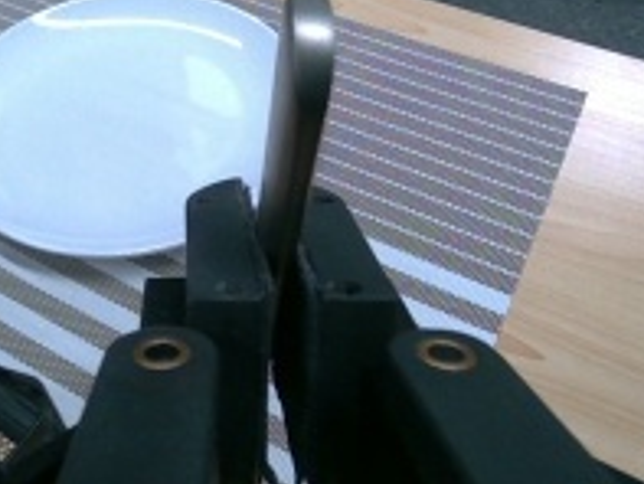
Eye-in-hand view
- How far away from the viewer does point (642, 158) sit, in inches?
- Depth: 15.7 inches.
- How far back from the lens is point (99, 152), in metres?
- Roughly 0.367 metres from the viewpoint.
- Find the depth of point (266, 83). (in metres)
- About 0.400 metres.
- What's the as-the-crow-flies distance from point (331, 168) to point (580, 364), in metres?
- The distance is about 0.146 metres.
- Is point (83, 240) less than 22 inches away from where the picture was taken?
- Yes
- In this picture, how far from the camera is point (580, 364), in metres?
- I'd estimate 0.326 metres.
